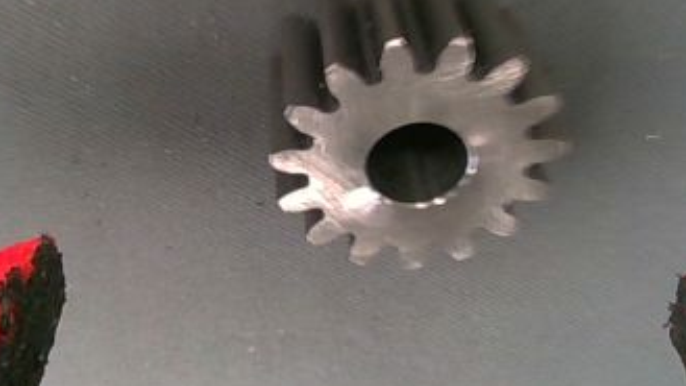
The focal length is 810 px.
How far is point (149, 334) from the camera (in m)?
0.17
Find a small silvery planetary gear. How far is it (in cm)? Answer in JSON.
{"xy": [413, 142], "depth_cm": 11.7}
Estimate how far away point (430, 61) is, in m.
0.11
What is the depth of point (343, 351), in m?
0.17
